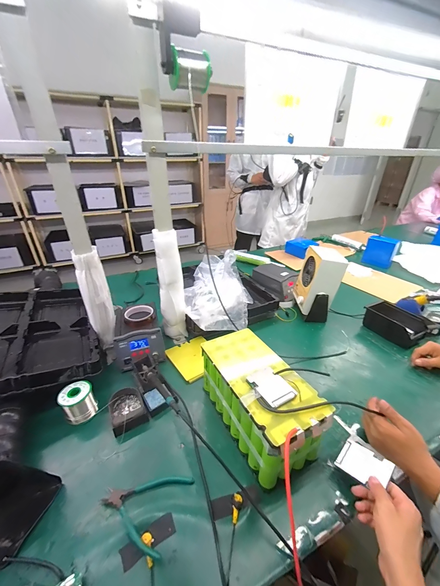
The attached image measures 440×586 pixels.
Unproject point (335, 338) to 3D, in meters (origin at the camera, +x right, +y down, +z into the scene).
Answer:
(0.388, 0.153, 0.824)

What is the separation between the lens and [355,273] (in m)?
1.243

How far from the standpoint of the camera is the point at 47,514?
0.422m

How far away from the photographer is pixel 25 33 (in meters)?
0.421

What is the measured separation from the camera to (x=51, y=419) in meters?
0.561

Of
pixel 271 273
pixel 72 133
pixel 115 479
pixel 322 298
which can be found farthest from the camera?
pixel 72 133

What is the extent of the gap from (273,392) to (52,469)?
18.29 inches

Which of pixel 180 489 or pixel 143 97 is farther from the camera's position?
pixel 143 97

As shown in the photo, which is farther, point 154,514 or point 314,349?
point 314,349

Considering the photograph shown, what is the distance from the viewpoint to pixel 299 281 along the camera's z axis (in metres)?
0.949

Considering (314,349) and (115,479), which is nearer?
(115,479)

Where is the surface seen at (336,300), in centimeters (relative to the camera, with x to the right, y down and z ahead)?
(46.2, 3.0, 97.5)

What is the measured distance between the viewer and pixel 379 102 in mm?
759

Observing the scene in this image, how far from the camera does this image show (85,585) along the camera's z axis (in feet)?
1.147

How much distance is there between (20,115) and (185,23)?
1.174ft

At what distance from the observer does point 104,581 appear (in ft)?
1.156

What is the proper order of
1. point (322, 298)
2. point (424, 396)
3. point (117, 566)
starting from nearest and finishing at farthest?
1. point (117, 566)
2. point (424, 396)
3. point (322, 298)

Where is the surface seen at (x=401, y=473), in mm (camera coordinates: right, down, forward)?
(349, 348, 472)

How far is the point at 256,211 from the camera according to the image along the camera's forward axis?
2.084 meters

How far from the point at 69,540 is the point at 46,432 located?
0.737ft

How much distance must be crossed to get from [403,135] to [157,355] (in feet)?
3.626

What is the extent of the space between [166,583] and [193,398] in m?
0.300

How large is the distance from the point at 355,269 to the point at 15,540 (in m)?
1.457
